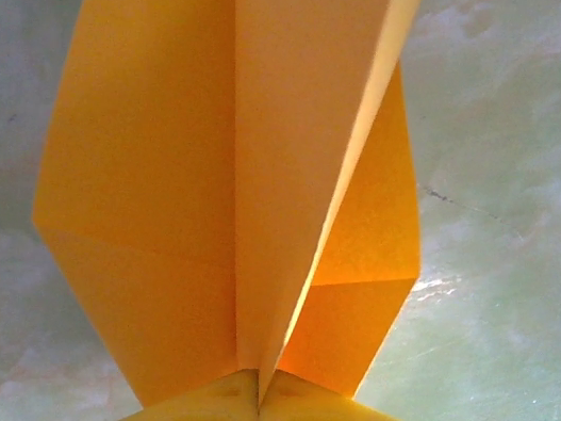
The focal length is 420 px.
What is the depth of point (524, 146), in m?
0.104
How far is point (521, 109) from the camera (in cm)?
10.2
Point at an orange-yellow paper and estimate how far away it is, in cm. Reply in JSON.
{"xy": [217, 102], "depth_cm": 8.1}
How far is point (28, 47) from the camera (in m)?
0.089
